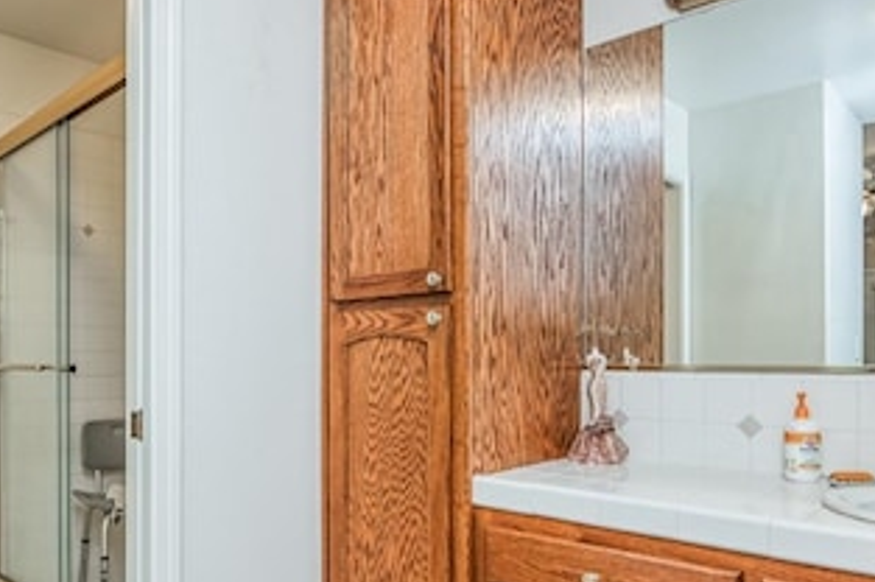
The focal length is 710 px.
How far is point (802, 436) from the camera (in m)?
1.554
